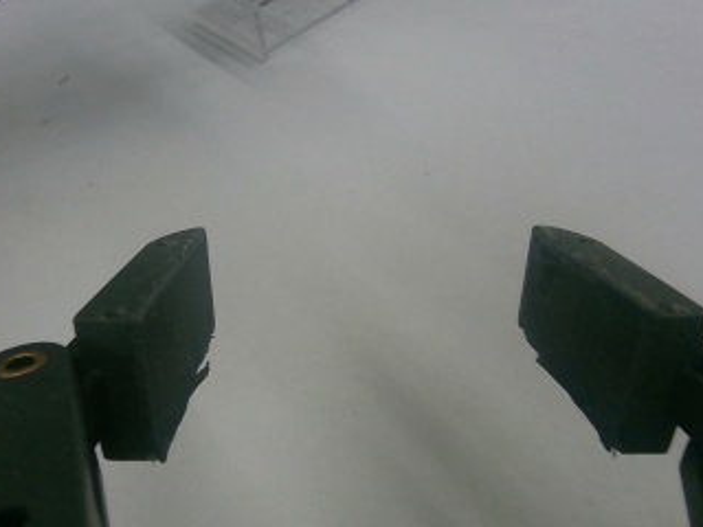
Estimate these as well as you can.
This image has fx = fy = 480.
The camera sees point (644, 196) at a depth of 19 cm.
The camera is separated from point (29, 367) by 6 cm.
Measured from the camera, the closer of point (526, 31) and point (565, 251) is point (565, 251).
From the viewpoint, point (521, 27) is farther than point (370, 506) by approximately 14 cm.
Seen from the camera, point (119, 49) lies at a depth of 30 cm.
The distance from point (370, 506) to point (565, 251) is 9 cm.
